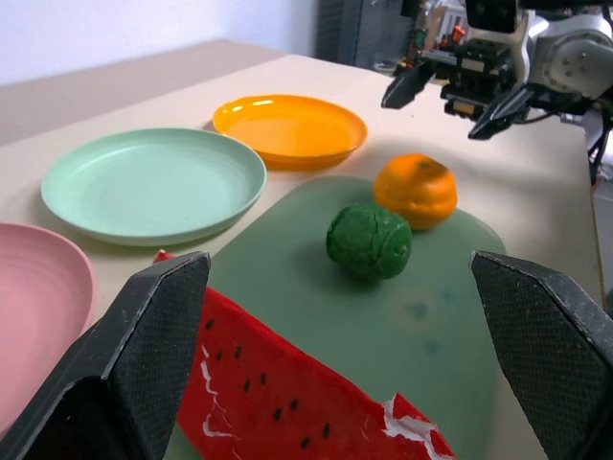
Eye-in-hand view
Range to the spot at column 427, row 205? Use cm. Approximately 31.4 cm.
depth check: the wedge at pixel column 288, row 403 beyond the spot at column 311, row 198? No.
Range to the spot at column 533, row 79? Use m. Approximately 0.360 m.
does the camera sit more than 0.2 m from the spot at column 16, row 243 Yes.
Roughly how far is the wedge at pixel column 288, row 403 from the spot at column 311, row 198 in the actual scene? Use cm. Approximately 23.9 cm.
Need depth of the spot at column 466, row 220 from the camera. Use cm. Approximately 36.5 cm.
